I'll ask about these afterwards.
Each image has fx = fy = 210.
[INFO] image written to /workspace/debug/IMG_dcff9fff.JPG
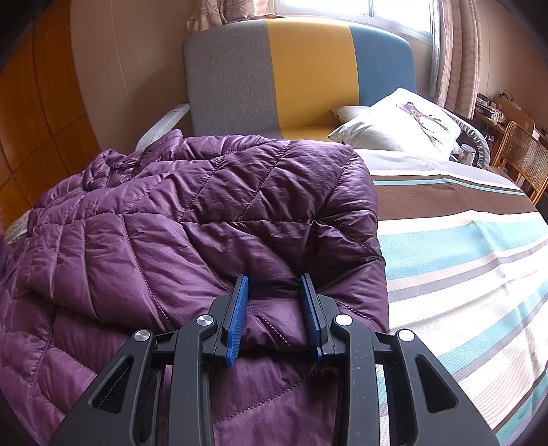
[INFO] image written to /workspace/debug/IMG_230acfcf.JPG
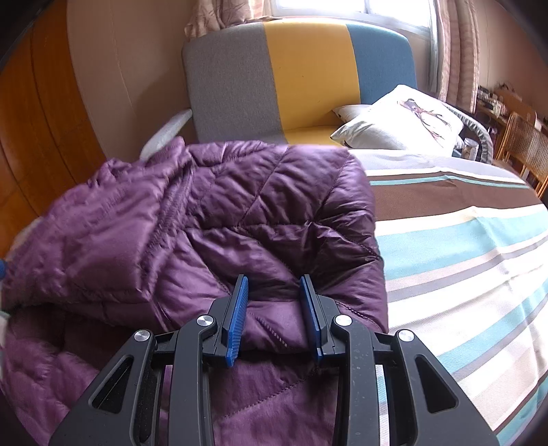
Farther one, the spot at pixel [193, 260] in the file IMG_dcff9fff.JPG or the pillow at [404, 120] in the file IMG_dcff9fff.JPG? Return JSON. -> {"answer": "pillow at [404, 120] in the file IMG_dcff9fff.JPG"}
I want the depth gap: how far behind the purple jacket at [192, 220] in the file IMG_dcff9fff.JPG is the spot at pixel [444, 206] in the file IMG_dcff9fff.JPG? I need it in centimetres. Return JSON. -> {"answer_cm": 4.2}
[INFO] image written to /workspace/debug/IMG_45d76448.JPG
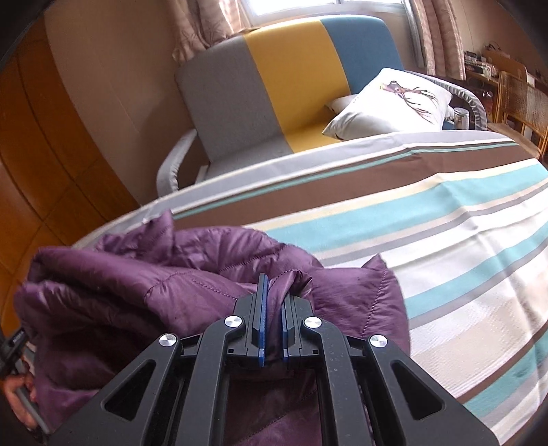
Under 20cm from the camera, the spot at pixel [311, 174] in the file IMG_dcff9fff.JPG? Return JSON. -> {"answer": true}
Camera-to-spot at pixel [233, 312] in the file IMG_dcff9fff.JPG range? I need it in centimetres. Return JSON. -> {"answer_cm": 8.8}
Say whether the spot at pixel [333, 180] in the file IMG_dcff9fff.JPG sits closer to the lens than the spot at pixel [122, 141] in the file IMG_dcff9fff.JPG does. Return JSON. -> {"answer": true}
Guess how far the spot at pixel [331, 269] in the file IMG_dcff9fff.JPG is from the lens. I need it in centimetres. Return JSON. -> {"answer_cm": 12.1}
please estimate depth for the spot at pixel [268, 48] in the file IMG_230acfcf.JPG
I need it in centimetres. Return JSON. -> {"answer_cm": 63.7}
